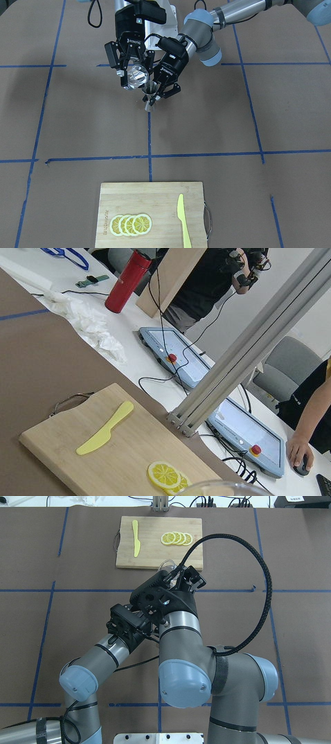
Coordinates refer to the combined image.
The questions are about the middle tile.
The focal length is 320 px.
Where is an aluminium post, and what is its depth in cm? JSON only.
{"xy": [270, 325], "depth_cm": 55.6}
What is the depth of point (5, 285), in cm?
69.3
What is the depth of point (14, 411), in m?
0.485
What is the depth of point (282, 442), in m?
1.131
